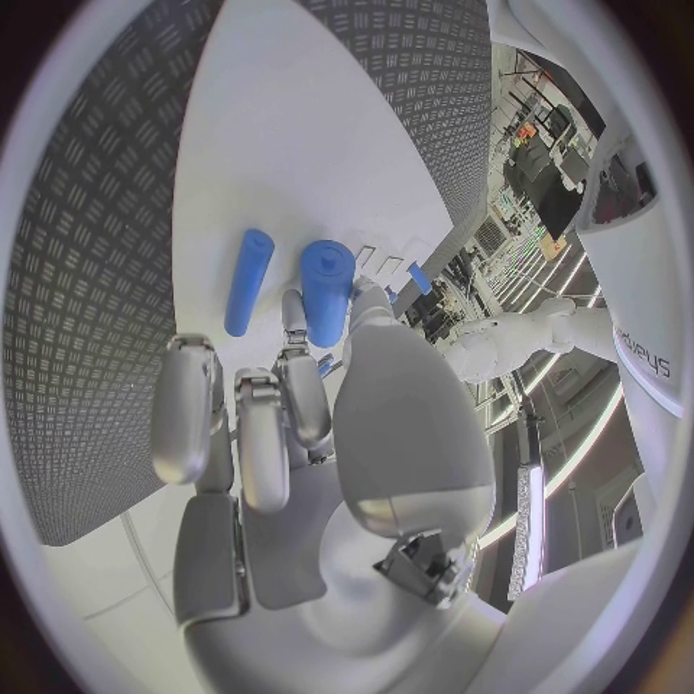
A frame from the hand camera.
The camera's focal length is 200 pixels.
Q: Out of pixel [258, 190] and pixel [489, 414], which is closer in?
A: pixel [258, 190]
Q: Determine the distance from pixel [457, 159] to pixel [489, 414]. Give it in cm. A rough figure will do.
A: around 306cm
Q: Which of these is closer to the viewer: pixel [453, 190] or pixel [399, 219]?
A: pixel [399, 219]
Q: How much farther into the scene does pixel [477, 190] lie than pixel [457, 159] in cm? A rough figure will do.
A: around 11cm
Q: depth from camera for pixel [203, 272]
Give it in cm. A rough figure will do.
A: around 7cm
